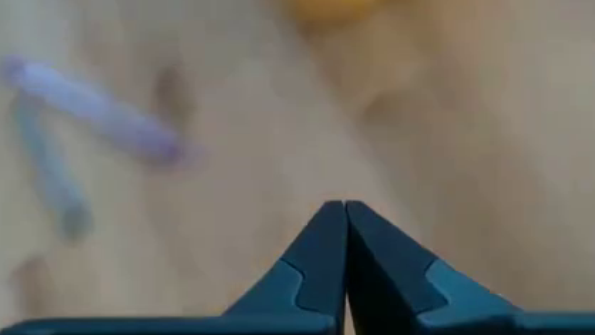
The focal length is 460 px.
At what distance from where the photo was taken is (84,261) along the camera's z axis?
223mm

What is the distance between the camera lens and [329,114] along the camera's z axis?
0.204m

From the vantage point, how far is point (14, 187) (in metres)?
0.245

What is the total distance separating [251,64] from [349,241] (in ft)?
0.497

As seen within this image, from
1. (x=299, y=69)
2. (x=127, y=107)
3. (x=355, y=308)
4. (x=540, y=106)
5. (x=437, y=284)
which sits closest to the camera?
(x=437, y=284)

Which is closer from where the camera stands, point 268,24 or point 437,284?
point 437,284

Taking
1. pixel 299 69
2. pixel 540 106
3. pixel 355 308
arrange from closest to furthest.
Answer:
1. pixel 355 308
2. pixel 540 106
3. pixel 299 69

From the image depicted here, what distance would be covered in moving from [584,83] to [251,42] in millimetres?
146

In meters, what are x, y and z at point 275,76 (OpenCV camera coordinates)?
(-0.010, -0.043, 0.216)

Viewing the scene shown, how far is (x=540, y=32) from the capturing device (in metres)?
0.186

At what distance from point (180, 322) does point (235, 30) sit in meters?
0.208

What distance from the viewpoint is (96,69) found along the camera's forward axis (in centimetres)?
24.6

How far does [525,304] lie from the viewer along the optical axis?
0.168 metres

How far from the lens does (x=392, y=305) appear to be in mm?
68

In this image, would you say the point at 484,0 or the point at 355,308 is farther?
the point at 484,0

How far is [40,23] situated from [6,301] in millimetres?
154

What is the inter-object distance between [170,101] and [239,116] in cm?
3.9

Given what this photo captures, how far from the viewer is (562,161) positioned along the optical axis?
0.571 ft

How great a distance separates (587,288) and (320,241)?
0.132 metres

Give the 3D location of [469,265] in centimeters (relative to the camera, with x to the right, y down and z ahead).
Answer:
(6.5, 3.7, 17.6)

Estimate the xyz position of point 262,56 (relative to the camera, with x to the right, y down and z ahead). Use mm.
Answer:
(-17, -54, 220)

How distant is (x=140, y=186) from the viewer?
0.223 m

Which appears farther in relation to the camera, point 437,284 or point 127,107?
point 127,107
